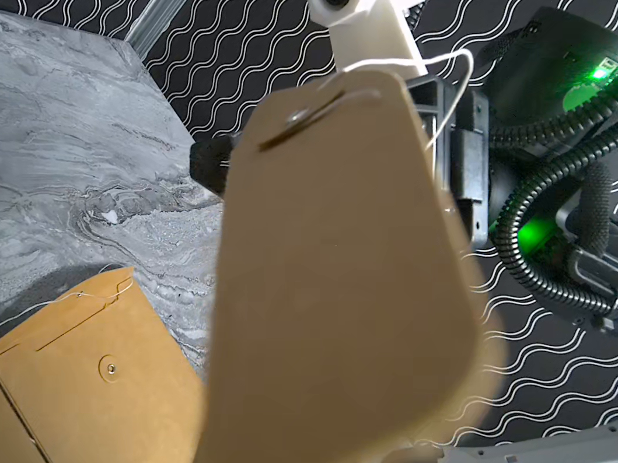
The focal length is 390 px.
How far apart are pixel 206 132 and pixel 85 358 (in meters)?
0.522

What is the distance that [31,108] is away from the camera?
41.0cm

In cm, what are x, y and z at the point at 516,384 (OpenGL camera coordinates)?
(30.7, -21.9, -67.8)

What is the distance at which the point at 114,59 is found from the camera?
2.031ft

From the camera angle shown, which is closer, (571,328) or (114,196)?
(114,196)

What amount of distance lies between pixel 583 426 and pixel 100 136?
0.794 m

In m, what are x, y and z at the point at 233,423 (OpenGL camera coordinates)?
(-0.015, -0.034, -0.074)

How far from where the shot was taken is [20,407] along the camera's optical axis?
259mm

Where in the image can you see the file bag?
[340,284]

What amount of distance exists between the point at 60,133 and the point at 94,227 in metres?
0.128

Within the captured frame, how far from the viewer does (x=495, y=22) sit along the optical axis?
0.590m

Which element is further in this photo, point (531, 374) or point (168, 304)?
point (531, 374)

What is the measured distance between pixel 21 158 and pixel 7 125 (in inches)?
1.65

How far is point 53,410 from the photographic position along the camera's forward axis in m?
0.279

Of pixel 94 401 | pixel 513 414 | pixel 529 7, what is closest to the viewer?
pixel 94 401

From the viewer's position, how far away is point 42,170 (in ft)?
1.251

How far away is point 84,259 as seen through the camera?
0.374m

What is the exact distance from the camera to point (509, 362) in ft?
2.212
